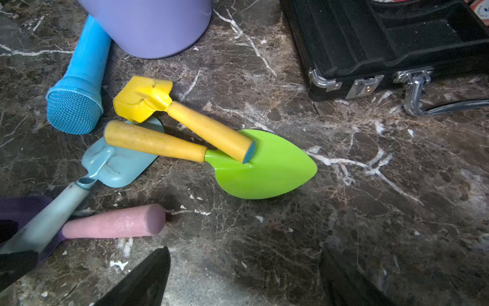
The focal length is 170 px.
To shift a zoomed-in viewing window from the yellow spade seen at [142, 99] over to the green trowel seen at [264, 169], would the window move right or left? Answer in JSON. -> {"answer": "right"}
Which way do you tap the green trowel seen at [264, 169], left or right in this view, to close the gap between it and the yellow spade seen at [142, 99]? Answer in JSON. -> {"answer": "left"}
